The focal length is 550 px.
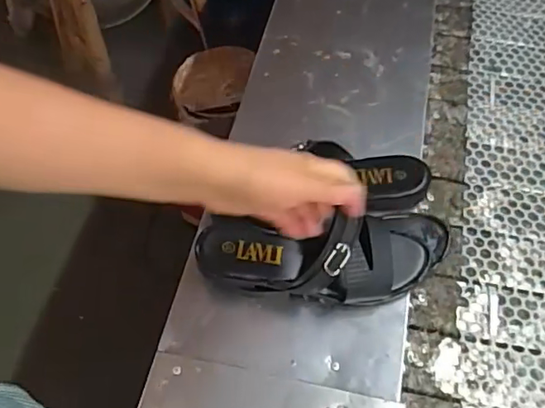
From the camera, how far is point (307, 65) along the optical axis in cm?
76.1

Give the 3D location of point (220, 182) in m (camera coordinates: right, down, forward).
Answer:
(-0.039, -0.016, 0.407)

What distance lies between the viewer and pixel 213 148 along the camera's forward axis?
405mm

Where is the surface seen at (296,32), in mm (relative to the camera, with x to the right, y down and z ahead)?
(36, -258, 826)

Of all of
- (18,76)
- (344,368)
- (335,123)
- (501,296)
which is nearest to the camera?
(18,76)

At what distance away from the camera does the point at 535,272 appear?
0.610 m

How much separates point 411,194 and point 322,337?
18.8 centimetres

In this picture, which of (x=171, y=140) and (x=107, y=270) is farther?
(x=107, y=270)

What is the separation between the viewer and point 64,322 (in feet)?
4.535

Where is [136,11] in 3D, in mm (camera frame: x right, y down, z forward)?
(-481, -678, 1927)

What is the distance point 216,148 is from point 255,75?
1.238 feet

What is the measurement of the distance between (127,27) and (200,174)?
1751 millimetres

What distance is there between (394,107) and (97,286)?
988mm

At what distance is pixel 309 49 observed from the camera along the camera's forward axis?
2.563 ft

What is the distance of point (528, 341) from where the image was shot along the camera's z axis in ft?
1.857

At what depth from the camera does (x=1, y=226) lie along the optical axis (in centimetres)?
128.7

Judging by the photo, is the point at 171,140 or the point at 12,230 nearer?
the point at 171,140

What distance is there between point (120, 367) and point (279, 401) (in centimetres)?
94.5

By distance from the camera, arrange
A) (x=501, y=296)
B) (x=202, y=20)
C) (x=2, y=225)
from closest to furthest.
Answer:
(x=501, y=296) → (x=2, y=225) → (x=202, y=20)

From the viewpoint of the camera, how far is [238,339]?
0.563 metres

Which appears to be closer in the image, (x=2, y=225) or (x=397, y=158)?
(x=397, y=158)

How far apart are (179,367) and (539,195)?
466 mm

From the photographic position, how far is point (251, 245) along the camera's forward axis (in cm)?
55.9
